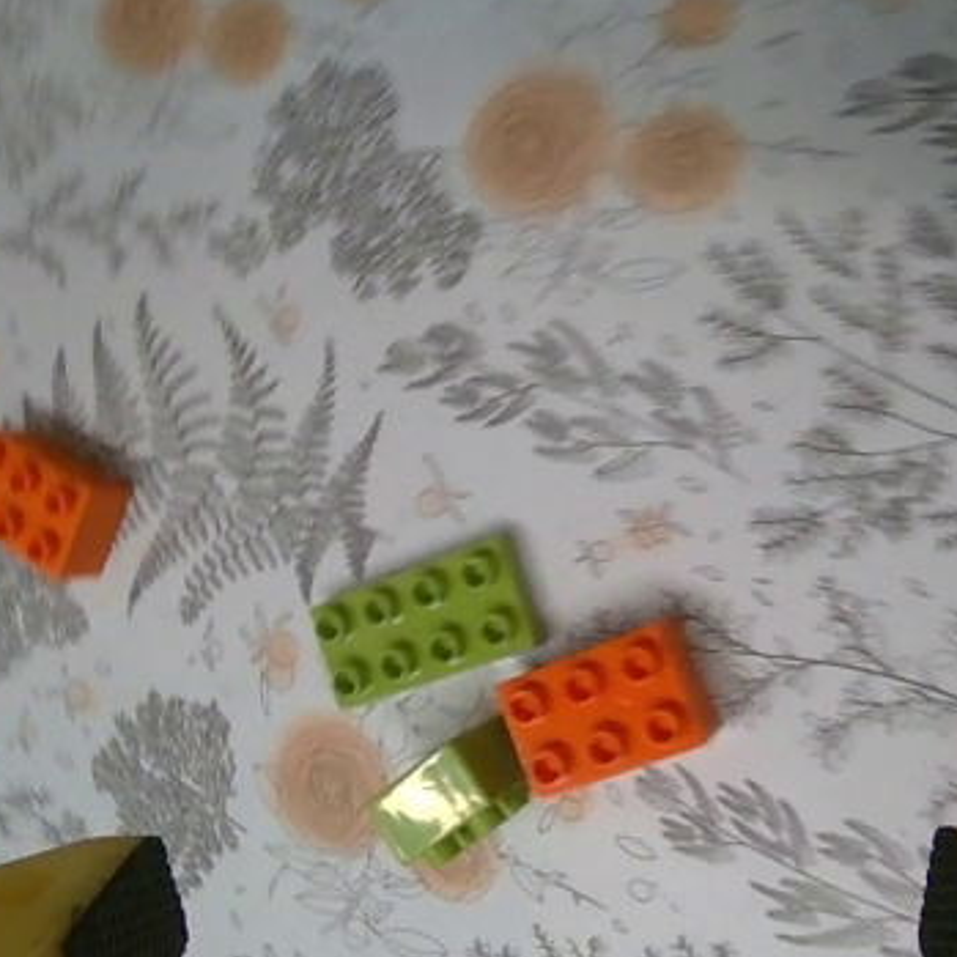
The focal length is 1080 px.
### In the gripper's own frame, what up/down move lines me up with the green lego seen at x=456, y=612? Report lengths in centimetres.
Go 8.7 centimetres down.

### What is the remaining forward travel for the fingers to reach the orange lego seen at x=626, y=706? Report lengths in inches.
Still 5.8 inches.

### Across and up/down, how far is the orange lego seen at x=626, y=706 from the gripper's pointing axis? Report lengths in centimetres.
Move 2.1 centimetres right and 9.2 centimetres down.

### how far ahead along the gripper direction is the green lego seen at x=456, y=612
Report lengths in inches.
7.1 inches along the approach axis.

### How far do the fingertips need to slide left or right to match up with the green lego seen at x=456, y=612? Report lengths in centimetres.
Close to 2.3 centimetres left.

